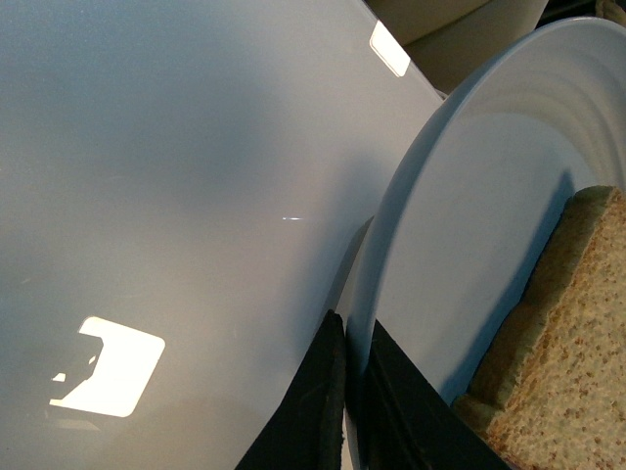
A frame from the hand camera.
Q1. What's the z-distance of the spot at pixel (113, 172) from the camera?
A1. 330 millimeters.

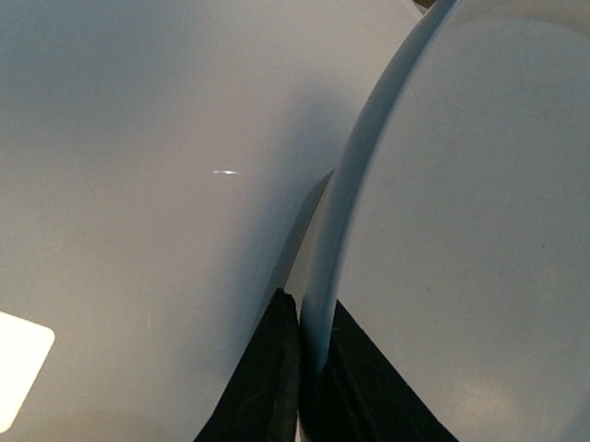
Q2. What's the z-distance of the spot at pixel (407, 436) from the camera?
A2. 68 millimeters.

